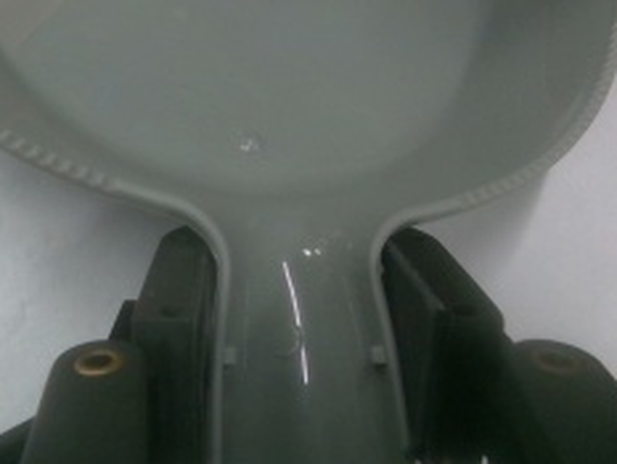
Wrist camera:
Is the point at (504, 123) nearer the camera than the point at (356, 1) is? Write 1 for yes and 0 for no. 1
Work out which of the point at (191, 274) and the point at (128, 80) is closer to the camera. The point at (191, 274)
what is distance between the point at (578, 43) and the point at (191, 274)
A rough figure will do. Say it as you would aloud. One hundred nine millimetres
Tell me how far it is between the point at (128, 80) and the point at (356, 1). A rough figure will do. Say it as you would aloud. Seventy millimetres
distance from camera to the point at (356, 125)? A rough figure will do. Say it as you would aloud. One hundred thirty-seven millimetres
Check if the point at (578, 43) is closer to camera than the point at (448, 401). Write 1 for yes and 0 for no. 0
